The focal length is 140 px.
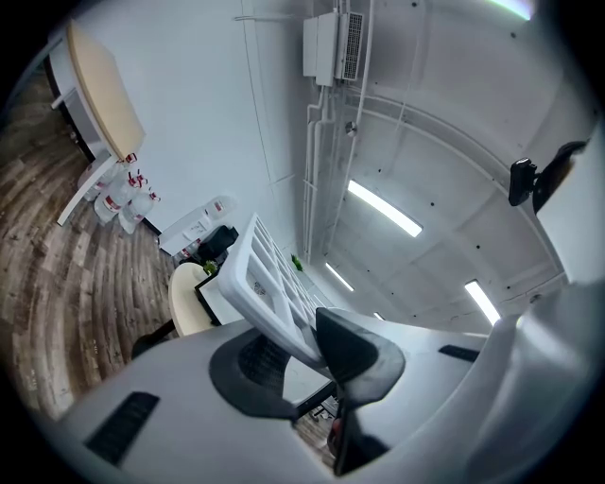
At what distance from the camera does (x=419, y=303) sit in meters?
3.26

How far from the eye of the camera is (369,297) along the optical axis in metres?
5.14

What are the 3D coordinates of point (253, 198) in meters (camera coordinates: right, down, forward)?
(-0.953, -0.848, 2.645)

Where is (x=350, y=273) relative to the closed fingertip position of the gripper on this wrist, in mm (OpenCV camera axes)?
(1822, 1157, 5170)

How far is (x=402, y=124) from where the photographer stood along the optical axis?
135.1 cm

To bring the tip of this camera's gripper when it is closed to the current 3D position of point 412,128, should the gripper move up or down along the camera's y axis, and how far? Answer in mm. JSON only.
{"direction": "up", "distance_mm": 1553}

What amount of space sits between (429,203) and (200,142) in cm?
357.0

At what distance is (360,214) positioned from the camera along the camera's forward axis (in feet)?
11.32

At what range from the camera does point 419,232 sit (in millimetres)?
1534

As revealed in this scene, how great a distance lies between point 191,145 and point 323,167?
2.38m

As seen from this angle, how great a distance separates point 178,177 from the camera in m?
1.48

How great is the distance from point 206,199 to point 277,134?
61.99 inches

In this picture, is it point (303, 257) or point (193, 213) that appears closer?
point (193, 213)

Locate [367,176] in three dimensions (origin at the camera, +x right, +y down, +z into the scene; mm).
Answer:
(1309, -1342, 2606)

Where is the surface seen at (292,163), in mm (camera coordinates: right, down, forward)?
(-202, -1589, 2641)

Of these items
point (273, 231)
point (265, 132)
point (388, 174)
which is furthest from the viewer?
point (273, 231)

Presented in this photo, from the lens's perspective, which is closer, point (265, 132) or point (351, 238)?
point (265, 132)

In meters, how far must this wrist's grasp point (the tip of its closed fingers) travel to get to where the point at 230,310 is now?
0.94

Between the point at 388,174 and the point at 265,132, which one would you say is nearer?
the point at 265,132

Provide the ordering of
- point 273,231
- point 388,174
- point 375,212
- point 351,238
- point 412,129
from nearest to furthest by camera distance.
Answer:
point 412,129 < point 388,174 < point 375,212 < point 273,231 < point 351,238

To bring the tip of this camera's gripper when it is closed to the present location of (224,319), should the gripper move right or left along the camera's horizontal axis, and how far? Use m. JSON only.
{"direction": "left", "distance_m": 0.458}

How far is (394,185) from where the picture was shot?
226.6cm

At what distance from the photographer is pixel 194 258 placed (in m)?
2.26

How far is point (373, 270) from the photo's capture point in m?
4.28

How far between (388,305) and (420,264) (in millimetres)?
2551

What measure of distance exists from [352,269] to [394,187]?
348.3 cm

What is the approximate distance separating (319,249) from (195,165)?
4724mm
